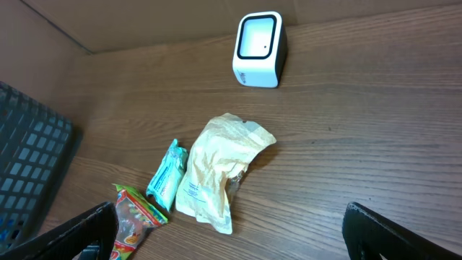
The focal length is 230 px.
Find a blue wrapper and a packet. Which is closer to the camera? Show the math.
Blue wrapper: at (162, 187), depth ~ 44.9 cm
Packet: at (233, 139), depth ~ 39.7 cm
Comparison: 39.7 < 44.9
Answer: packet
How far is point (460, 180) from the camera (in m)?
0.296
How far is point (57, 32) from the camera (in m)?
0.895
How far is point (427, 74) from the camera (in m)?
0.364
